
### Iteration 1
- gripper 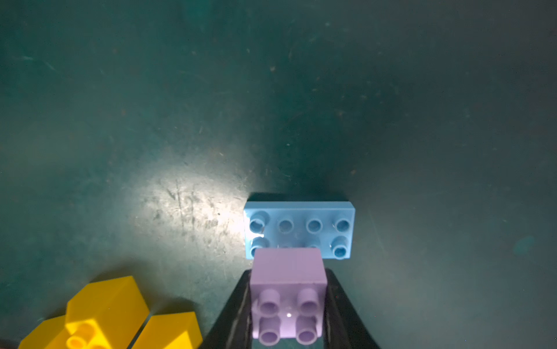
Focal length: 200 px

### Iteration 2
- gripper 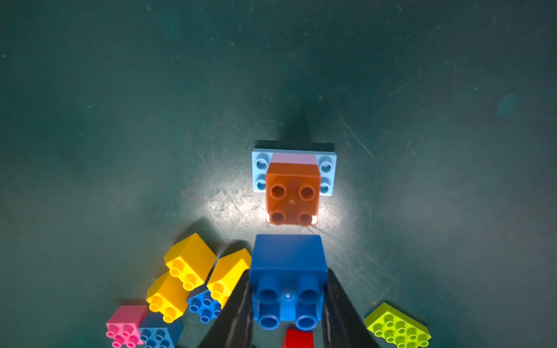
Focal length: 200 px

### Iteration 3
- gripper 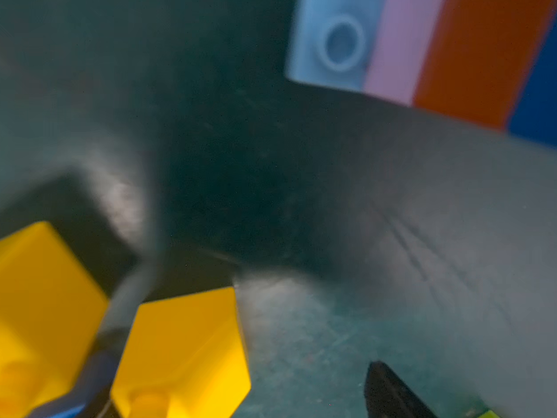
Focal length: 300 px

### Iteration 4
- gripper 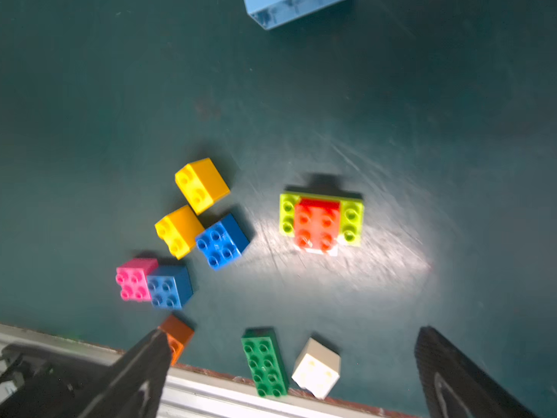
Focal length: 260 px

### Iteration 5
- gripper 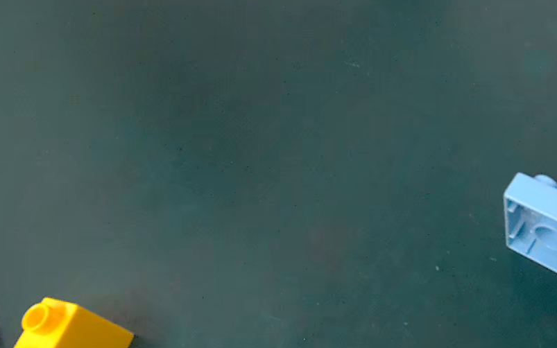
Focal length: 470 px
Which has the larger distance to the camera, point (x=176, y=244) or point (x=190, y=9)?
point (x=190, y=9)
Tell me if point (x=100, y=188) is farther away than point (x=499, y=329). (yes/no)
yes
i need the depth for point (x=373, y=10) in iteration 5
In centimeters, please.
27.0
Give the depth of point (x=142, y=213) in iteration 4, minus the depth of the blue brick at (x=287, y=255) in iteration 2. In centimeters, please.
17.6
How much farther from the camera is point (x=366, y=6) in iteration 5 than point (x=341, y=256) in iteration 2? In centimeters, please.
8.9
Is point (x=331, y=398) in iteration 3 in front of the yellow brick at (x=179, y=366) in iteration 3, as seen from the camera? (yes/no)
no
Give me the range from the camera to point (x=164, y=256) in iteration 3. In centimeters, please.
8.5
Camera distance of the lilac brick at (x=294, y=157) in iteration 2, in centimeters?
13.8
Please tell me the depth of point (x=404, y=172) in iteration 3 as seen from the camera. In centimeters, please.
9.0
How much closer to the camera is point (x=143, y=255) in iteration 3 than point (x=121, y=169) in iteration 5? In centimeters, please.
18.5
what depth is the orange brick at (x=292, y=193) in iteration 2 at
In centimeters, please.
11.2
